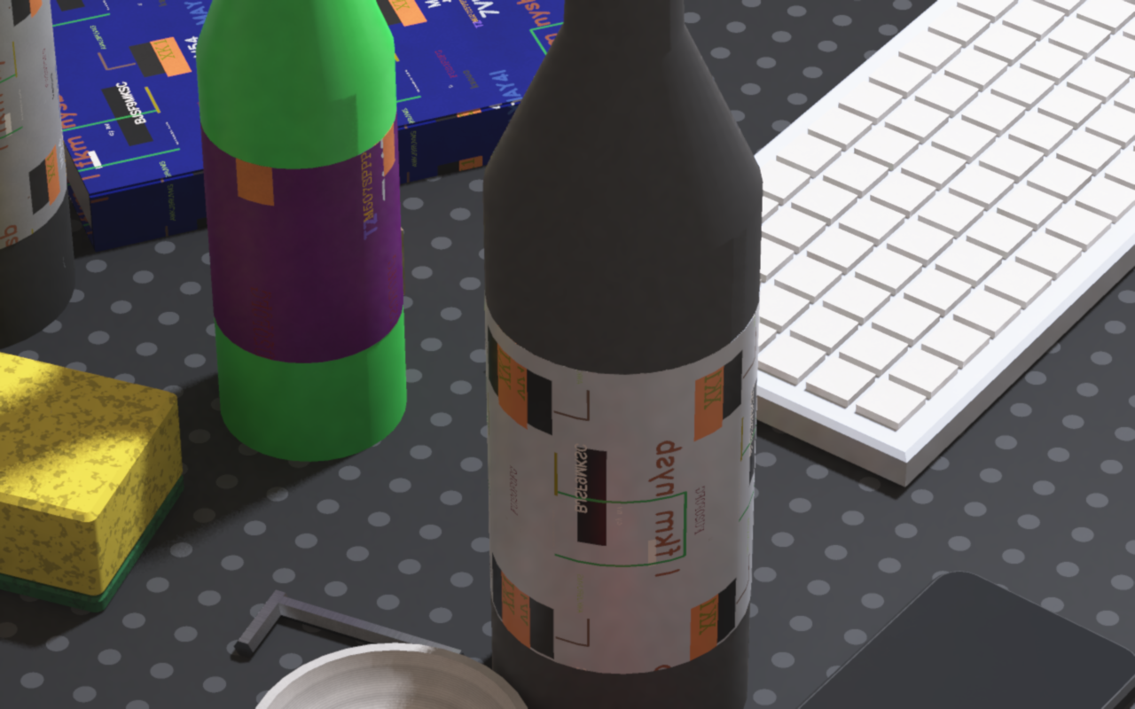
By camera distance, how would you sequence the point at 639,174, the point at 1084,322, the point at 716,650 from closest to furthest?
the point at 639,174
the point at 716,650
the point at 1084,322

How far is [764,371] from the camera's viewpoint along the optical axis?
1383 mm

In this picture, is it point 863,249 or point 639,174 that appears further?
point 863,249

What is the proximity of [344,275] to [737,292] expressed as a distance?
19.6 centimetres

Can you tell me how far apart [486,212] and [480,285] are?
0.272 metres

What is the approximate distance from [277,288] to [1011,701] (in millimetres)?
257

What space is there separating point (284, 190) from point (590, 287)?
0.598ft

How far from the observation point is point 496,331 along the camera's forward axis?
3.891 ft

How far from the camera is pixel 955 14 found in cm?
153.4

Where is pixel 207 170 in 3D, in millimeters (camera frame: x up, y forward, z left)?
(56, 1321, 110)

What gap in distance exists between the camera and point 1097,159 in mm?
1466

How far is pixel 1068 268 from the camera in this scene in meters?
1.424

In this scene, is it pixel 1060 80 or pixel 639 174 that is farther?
pixel 1060 80

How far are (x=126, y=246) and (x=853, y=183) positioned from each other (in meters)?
0.245

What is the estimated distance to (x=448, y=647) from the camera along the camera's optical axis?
1.295m

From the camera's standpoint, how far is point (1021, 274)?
55.79 inches

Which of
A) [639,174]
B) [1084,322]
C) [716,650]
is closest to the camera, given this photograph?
[639,174]

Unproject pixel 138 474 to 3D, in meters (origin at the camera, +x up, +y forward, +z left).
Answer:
(-0.037, 1.319, 0.130)

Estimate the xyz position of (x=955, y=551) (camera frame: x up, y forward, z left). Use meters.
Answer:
(-0.061, 1.336, -0.120)

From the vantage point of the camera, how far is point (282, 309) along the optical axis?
133.3 cm

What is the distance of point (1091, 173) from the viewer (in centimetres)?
146.0

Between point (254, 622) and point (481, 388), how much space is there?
0.444 ft
